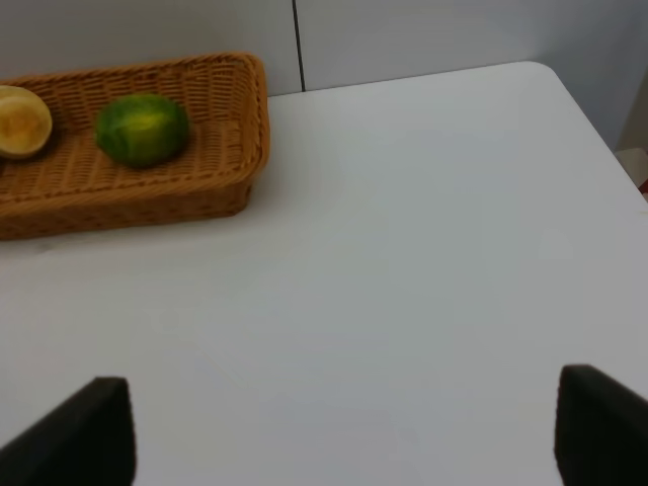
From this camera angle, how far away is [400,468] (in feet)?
1.237

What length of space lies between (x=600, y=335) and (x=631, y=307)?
3.7cm

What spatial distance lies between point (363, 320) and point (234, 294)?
104 mm

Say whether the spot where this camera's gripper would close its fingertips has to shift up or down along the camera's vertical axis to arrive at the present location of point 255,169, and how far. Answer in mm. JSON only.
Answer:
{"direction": "up", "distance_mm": 89}

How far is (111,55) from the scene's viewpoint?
0.624 metres

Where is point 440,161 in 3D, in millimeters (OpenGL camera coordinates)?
(106, 77, -575)

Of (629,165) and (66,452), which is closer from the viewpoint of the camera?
(66,452)

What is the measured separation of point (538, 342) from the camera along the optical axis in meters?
0.433

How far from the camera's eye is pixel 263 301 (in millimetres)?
474

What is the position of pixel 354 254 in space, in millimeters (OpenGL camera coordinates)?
(23, -8, -502)

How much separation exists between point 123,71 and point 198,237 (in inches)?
7.94

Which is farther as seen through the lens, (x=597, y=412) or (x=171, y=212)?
(x=171, y=212)

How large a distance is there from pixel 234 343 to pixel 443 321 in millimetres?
153

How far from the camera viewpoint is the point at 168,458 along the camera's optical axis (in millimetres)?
392

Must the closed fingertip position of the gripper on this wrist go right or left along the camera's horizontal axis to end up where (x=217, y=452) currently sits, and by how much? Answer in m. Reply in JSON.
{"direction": "left", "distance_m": 0.072}

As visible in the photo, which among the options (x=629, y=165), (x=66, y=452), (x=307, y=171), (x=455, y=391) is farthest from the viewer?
(x=629, y=165)

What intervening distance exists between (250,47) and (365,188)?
20.4cm

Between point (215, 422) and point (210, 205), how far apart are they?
18.9 centimetres

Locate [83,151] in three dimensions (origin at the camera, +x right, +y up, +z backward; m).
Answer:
(-0.237, 0.091, -0.607)

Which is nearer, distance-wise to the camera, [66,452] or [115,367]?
[66,452]

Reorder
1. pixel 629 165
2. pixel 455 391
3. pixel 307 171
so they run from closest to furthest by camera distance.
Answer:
pixel 455 391
pixel 307 171
pixel 629 165

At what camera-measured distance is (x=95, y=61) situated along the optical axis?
62.6 cm

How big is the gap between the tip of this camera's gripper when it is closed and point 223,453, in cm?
29.8

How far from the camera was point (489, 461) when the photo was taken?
1.236 ft

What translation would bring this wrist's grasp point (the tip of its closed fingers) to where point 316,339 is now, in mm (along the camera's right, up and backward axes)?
(-10, -39, -326)

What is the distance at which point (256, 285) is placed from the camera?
48.6cm

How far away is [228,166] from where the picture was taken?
0.583 metres
